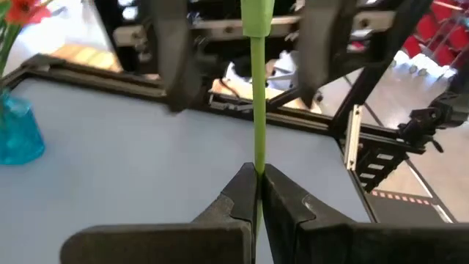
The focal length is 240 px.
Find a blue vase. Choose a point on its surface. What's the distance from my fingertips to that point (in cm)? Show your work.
Where the fingertips would meet: pixel (259, 175), depth ≈ 11.0 cm
Blue vase: pixel (22, 142), depth ≈ 35.3 cm
Ahead = object depth - fingertip depth = 35.3 - 11.0 = 24.3 cm
Right of the fingertips ≈ -33.2 cm
Down from the fingertips ≈ -0.6 cm
Straight-line distance = √(ahead² + right² + down²) = √(24.3² + (-33.2)² + (-0.6)²) = 41.1 cm
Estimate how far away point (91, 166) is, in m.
0.39
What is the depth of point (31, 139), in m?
0.36
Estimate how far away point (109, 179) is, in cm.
37.9
